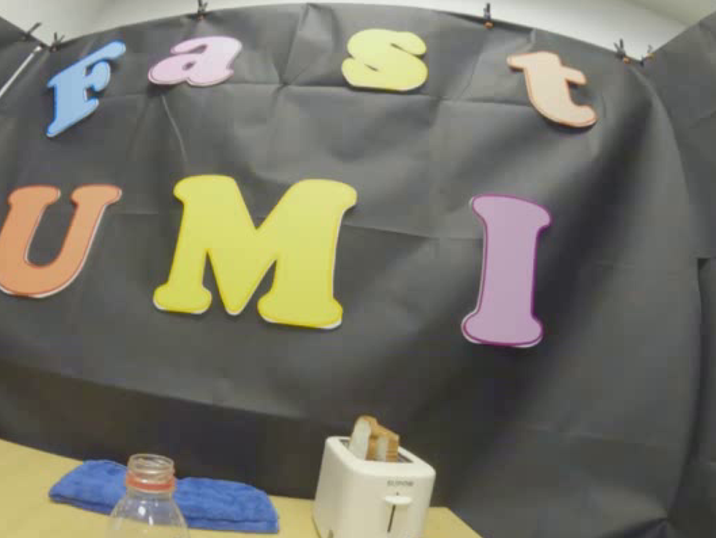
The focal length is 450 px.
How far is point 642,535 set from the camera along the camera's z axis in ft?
1.72

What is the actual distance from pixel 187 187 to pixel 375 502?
0.76 meters

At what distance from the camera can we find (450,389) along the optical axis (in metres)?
0.71

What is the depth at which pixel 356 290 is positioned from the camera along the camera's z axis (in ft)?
2.51

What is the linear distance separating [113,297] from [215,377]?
0.30 meters

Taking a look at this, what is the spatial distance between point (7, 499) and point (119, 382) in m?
0.36

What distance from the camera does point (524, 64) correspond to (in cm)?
92.2

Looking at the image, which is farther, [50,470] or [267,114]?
[267,114]

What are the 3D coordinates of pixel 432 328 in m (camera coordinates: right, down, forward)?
(0.129, 0.112, 0.733)

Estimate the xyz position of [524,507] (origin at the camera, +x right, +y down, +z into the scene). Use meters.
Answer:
(0.323, 0.465, 0.637)

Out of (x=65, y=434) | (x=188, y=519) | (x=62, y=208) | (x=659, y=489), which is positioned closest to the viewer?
(x=188, y=519)

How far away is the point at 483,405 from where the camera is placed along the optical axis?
2.318ft

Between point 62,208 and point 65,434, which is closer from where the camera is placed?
point 65,434

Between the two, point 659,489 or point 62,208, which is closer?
point 659,489

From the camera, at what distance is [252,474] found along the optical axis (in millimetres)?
695

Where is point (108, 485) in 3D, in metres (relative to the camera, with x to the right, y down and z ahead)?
(-0.378, 0.360, 0.502)

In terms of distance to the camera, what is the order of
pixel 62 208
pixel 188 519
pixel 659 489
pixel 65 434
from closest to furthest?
pixel 188 519 < pixel 659 489 < pixel 65 434 < pixel 62 208

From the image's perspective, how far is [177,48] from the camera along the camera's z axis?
3.477 ft

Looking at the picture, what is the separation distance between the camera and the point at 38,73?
3.571 ft

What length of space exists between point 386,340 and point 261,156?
49.8cm

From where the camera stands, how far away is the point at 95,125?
3.171ft

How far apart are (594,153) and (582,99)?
197 millimetres

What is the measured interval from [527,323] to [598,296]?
0.527ft
